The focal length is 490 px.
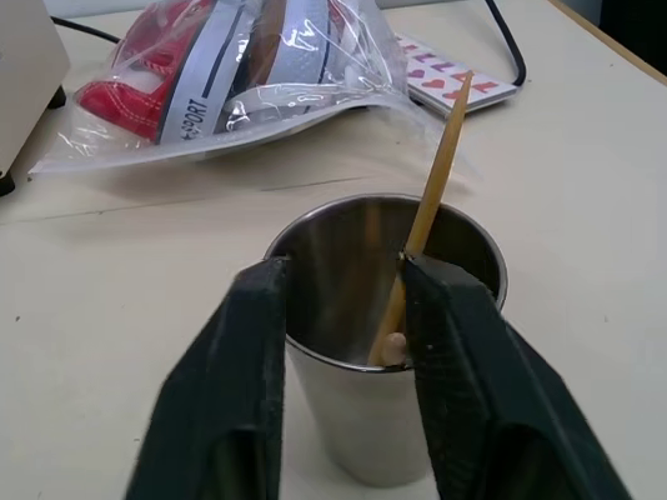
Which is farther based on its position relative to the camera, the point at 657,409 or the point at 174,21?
the point at 174,21

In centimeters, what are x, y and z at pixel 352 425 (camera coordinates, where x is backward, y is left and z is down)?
(-13.4, -0.5, 4.7)

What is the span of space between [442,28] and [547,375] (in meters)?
0.465

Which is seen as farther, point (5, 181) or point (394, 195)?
point (5, 181)

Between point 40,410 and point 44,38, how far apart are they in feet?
0.973

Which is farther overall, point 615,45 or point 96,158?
point 615,45

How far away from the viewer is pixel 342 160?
0.332 meters

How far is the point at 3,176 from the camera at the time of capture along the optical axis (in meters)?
0.311

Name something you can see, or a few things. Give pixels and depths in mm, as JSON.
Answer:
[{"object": "wooden skewer", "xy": [437, 178], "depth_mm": 136}]

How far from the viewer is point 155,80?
0.298m

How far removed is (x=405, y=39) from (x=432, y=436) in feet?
1.318

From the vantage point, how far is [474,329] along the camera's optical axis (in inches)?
2.71

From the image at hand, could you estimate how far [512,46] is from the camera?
0.400 metres

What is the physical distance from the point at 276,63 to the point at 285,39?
0.053 feet

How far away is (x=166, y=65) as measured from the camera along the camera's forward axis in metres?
0.300

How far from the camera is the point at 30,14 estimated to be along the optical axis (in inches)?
13.76

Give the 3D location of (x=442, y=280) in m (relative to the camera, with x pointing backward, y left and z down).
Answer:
(-0.079, -0.017, 0.005)

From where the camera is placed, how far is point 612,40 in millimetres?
424
